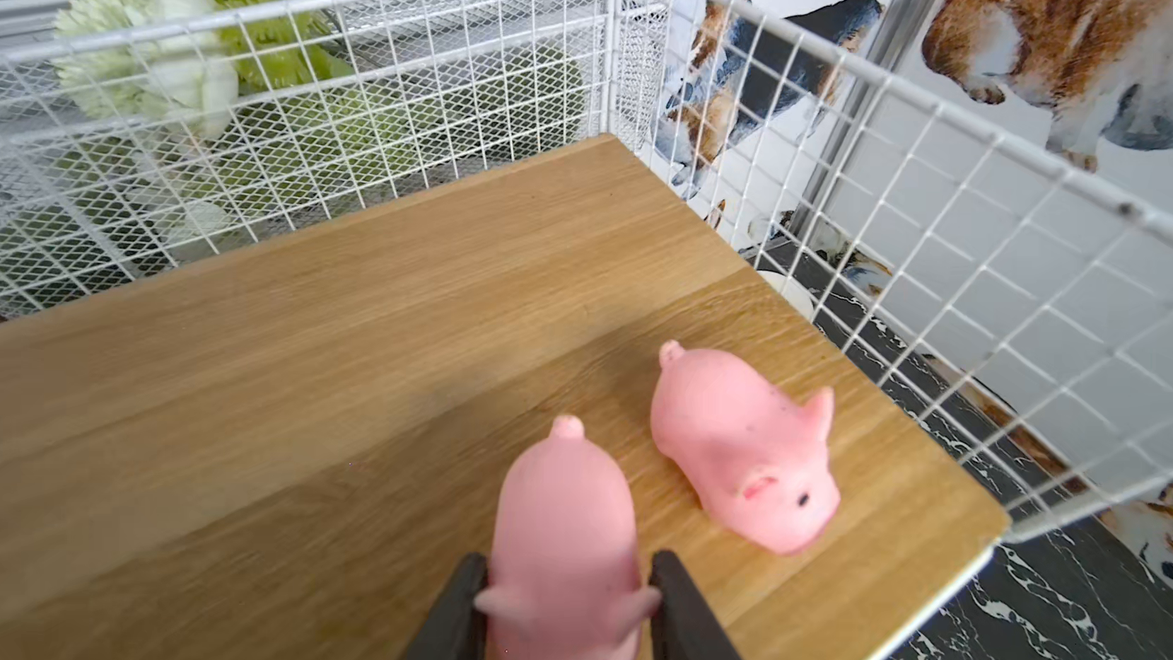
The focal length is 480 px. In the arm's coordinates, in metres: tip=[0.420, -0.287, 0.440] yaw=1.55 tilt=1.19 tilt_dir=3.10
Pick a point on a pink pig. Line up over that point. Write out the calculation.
Pink pig: pixel (570, 520)
Where the gripper would land: (573, 577)
Offset right in the picture ~ -0.002 m
Offset up in the picture ~ 0.003 m
Picture right, in the arm's axes = (cos(yaw), sin(yaw)) = (cos(1.55), sin(1.55)) = (0.021, 1.000)
Picture up, in the arm's axes = (-sin(yaw), cos(yaw)) = (-1.000, 0.021)
Move = offset right * picture right + offset up * picture up = -0.002 * (0.021, 1.000) + 0.003 * (-1.000, 0.021) = (-0.003, -0.002) m
Target = tip + move = (0.420, -0.287) + (-0.003, -0.002) = (0.417, -0.289) m
Length of the move = sqrt((-0.003)**2 + (-0.002)**2) = 0.004 m
Lined up already (within 0.02 m)? 0.004 < 0.02, so yes
